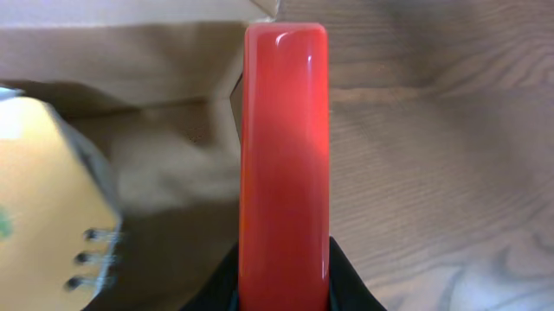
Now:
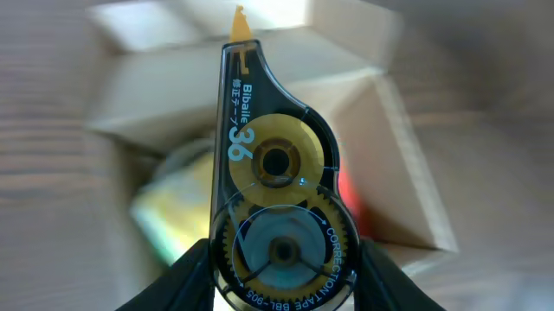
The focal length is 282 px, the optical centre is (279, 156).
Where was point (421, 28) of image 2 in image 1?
out of view
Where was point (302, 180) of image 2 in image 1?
moved
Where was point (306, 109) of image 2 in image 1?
moved
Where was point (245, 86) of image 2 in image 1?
moved
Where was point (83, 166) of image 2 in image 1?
out of view
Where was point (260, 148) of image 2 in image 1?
moved
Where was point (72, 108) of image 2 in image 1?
out of view
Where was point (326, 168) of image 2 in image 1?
moved
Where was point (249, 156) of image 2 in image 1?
moved
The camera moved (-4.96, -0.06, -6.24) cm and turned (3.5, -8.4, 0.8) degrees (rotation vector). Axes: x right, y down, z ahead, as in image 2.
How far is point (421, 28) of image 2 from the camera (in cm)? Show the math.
In image 1: out of view, so can't triangulate
Estimated depth ≈ 35.3 cm
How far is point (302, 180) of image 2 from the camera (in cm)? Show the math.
In image 1: it moved, so can't triangulate
Estimated depth ≈ 8.1 cm
